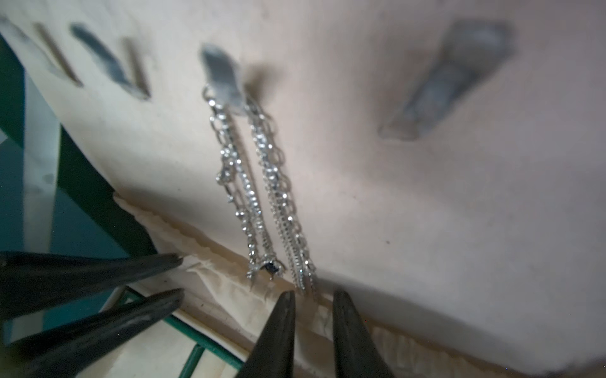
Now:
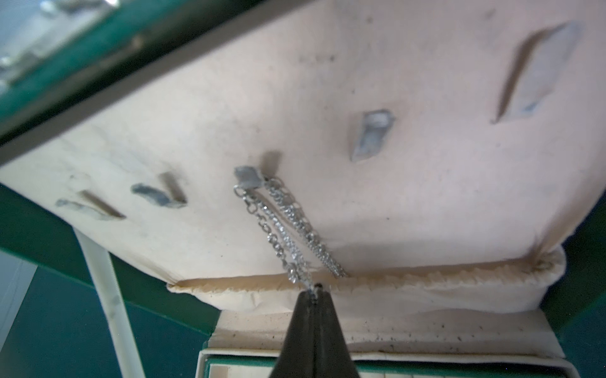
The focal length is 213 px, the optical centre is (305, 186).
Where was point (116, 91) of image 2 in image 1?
out of view
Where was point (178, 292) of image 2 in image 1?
[122, 207]
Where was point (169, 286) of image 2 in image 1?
[116, 196]
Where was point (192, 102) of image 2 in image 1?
out of view
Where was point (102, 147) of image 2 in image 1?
out of view
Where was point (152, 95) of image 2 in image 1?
out of view
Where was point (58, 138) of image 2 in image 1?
out of view
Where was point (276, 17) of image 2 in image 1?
out of view
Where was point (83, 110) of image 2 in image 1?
out of view
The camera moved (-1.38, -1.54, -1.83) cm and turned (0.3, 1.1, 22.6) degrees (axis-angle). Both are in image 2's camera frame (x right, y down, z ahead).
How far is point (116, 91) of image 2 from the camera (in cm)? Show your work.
Same point in image 1: out of view, so can't triangulate
Depth ≈ 5.6 cm
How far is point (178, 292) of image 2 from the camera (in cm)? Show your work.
Same point in image 1: (122, 207)
Lens distortion: small, but non-square pixels can throw off triangulation
Depth ≈ 14.9 cm
